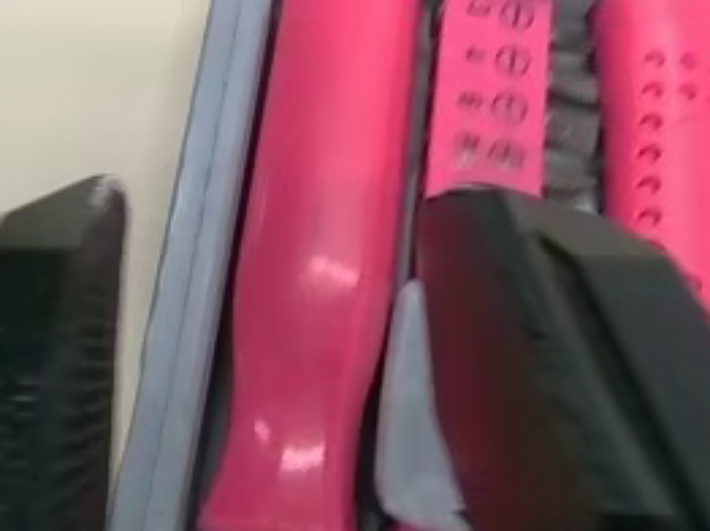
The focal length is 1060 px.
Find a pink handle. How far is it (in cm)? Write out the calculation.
Position in the image: (315, 261)
Endpoints: (243, 239), (396, 261)
Apparent size = √((396 - 243)² + (261 - 239)²) = 155 px
Actual size ≈ 2.0 cm
Distance from the camera = focal length × actual size / apparent size = 1060 × 2.0 / 155 = 13.7 cm
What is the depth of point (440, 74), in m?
0.152
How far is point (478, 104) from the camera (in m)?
0.151
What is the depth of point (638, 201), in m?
0.142
